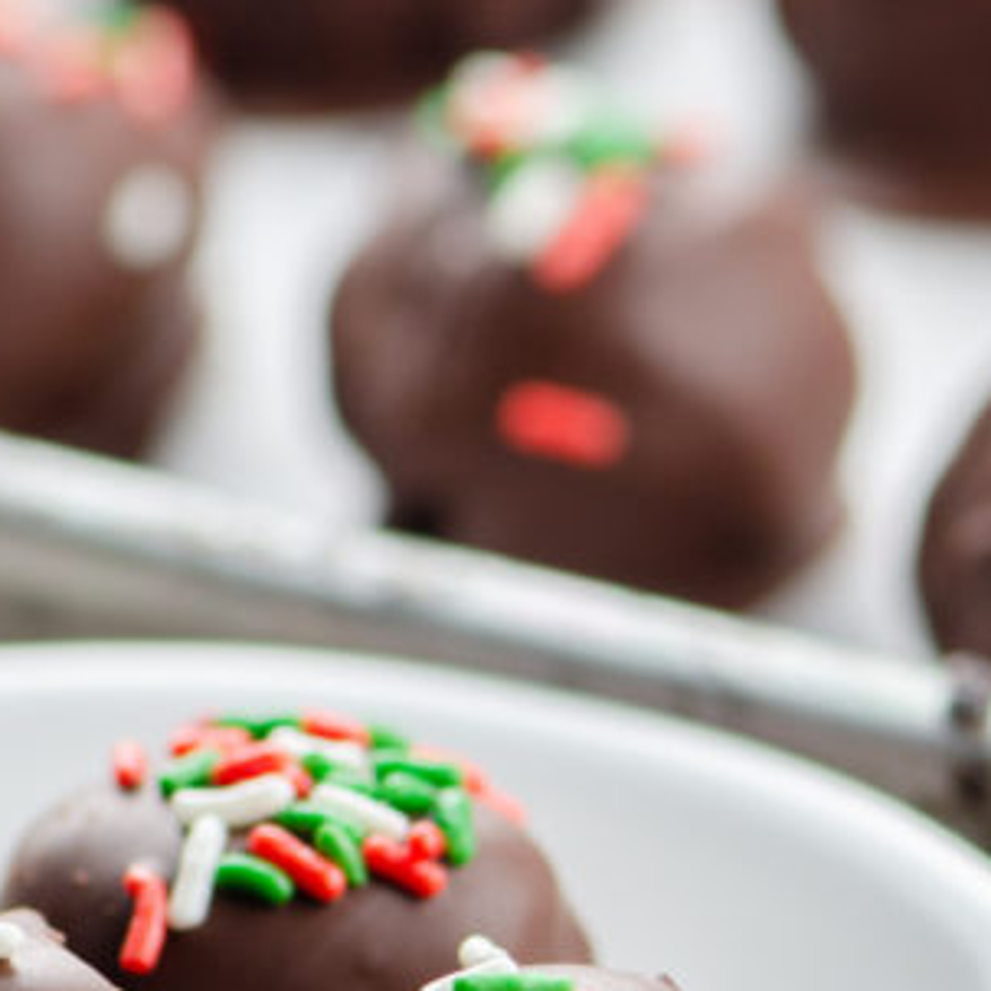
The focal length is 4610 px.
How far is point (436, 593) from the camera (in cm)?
31.4
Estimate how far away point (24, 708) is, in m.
0.281
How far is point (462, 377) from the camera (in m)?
0.351
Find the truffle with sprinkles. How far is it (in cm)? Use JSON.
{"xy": [282, 887], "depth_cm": 23.7}
